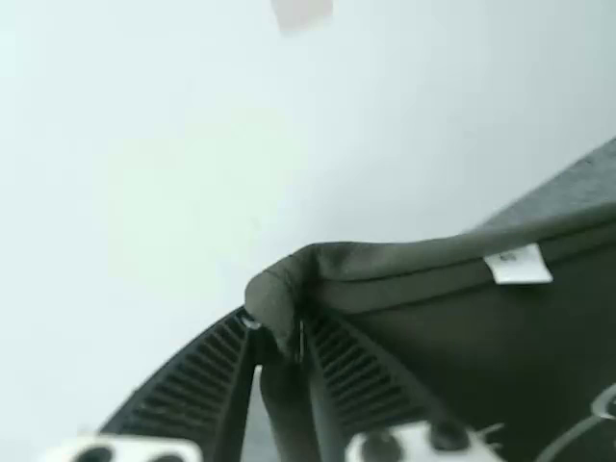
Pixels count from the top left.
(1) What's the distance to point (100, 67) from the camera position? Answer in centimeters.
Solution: 40.8 centimeters.
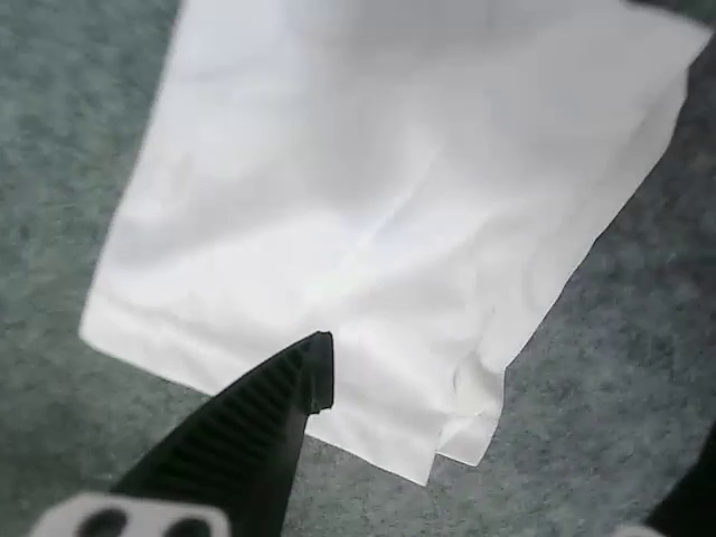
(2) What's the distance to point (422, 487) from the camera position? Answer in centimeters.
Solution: 22.4 centimeters.
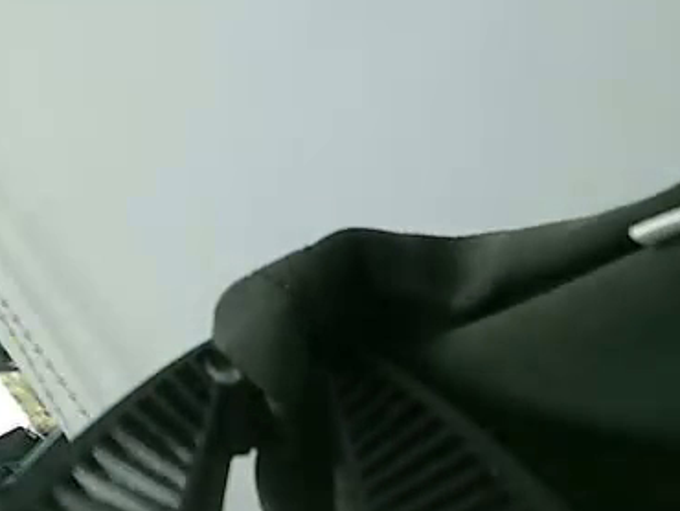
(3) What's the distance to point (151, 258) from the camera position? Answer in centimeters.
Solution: 64.7 centimeters.
